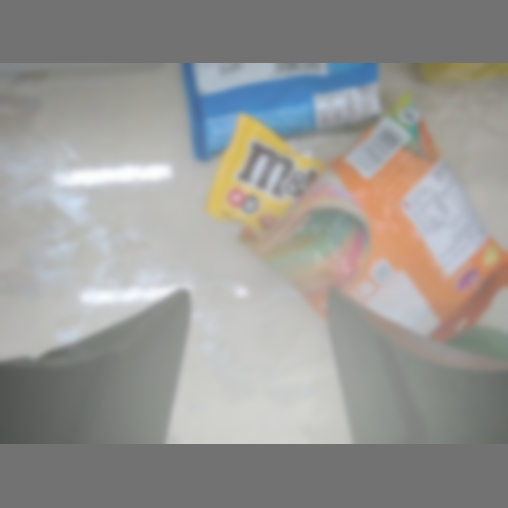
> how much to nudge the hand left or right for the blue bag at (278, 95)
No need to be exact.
right by 1cm
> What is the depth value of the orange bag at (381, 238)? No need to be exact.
about 17cm
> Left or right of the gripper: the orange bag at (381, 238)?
right
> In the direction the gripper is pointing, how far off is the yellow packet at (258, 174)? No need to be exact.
about 8cm
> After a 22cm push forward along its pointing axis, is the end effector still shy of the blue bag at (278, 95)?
nope
